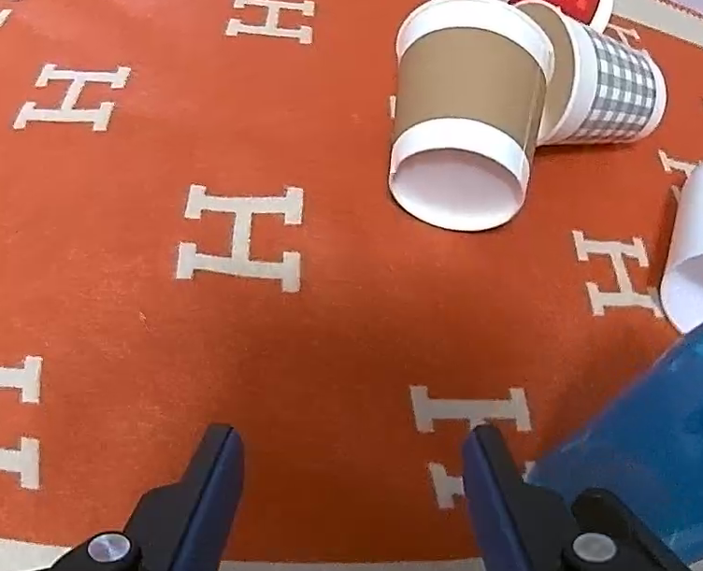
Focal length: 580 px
Question: Relative to the camera, is point (170,481) farther off than point (561,264)?
Answer: No

Question: Relative to the camera, is point (211,518) farther off than point (112,58)?
Answer: No

